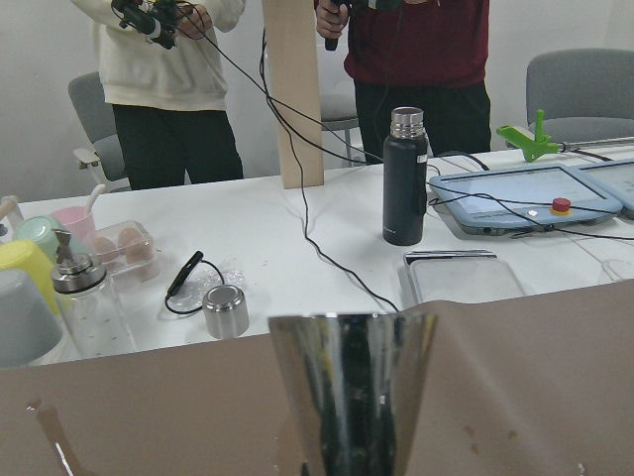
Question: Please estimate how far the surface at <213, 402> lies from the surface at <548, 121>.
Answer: 180.5cm

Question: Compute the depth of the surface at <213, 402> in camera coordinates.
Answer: 39.3cm

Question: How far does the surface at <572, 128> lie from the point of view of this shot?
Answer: 175.7cm

